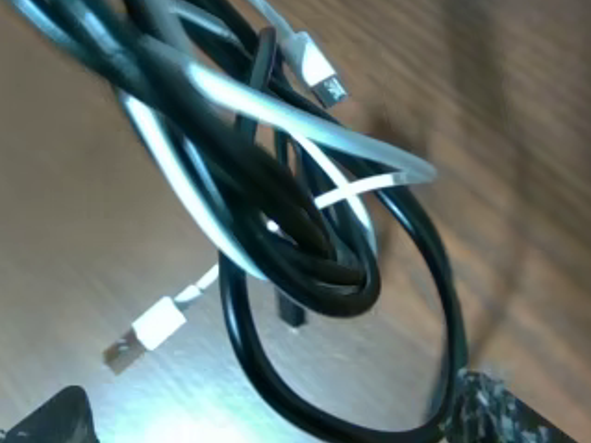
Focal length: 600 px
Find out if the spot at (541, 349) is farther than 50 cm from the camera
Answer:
no
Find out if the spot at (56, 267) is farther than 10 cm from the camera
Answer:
yes
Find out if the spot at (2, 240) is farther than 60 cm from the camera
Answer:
no
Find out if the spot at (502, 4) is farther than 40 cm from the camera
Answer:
no
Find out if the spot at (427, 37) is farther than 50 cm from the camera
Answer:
no
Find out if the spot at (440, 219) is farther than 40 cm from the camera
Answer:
no
